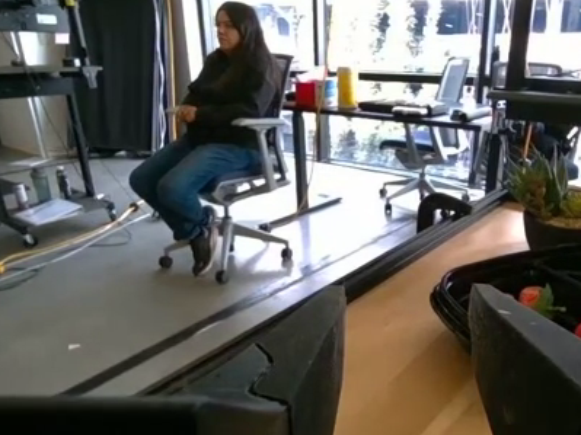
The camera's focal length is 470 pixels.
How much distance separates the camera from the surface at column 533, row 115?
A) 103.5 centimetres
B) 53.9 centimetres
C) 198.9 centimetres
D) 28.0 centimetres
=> A
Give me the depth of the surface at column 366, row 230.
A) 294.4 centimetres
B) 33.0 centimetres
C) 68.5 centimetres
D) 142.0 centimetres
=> A
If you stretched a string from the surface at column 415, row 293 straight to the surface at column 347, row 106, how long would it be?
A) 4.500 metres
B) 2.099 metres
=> B
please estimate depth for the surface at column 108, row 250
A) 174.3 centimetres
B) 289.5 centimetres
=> B
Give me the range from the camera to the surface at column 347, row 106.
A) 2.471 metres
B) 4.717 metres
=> A
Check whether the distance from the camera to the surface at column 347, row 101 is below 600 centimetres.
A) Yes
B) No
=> A
